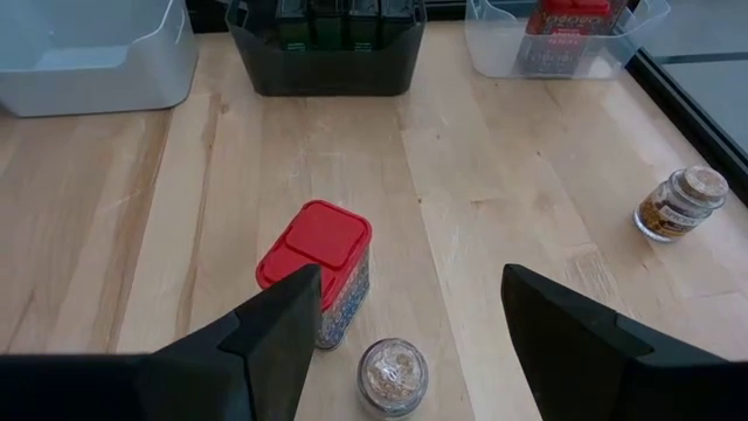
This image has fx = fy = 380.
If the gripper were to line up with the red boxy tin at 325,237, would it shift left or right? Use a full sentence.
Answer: Relative to the gripper, the red boxy tin at 325,237 is on the left.
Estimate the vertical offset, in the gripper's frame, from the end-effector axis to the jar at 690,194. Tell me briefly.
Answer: It's 0.031 m down in the gripper's frame.
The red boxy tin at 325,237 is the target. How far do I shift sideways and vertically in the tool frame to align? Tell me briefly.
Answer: The gripper should go 0.040 m left and 0.036 m down.
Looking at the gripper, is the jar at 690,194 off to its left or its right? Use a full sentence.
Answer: Relative to the end effector, the jar at 690,194 falls on the right.
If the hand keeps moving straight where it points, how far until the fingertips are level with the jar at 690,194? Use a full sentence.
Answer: In the pointing direction, the distance still to close between the jaws and the jar at 690,194 is 0.174 m.
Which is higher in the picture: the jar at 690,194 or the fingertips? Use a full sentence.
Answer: In the picture, the jar at 690,194 appears higher than the fingertips.
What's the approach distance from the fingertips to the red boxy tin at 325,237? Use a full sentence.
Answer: The forward distance from the fingertips along the tool axis to the red boxy tin at 325,237 is 0.105 m.
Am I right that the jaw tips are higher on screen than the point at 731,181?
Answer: No.
